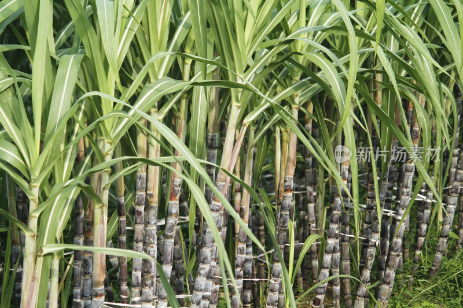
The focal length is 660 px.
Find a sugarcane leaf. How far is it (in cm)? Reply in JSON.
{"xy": [61, 102], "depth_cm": 207.4}
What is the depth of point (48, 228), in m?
2.040
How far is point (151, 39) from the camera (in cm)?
229.5
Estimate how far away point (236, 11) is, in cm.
222.7
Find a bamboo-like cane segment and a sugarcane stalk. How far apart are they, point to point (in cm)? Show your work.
Bamboo-like cane segment: at (139, 216), depth ~ 250.0 cm
Sugarcane stalk: at (216, 208), depth ~ 241.1 cm
Gap in the image plane ~ 29.7 cm
Depth gap = 250.0 - 241.1 = 8.9 cm
Straight-line distance = sqrt(gap in the image plane**2 + depth gap**2) = sqrt(29.7**2 + 8.9**2) = 31.0 cm
